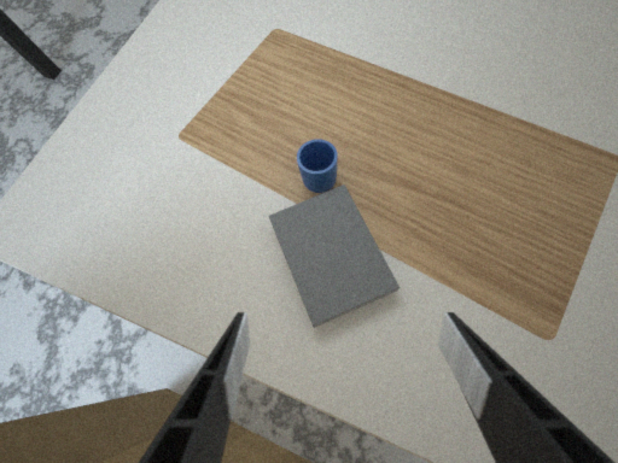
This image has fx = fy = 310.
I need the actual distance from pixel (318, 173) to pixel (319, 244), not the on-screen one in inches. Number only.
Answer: 3.1
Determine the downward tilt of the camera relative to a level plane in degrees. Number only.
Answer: 68
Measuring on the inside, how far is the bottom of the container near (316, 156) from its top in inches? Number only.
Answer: 1.8
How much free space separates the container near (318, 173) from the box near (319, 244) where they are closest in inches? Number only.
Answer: 0.4
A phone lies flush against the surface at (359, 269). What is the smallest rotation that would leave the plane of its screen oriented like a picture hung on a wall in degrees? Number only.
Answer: 90
